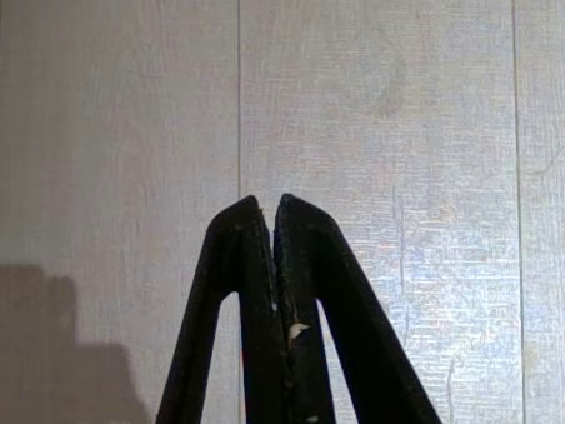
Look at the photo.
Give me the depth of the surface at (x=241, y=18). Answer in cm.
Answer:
Depth: 62.1 cm.
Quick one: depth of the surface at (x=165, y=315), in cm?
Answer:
Depth: 59.2 cm.
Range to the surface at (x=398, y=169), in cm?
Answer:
Roughly 61.7 cm.
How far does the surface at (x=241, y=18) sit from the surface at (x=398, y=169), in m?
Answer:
It comes to 0.165 m.
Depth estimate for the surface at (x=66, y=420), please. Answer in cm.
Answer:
I'd say 58.0 cm.
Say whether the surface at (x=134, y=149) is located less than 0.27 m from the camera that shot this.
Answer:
no
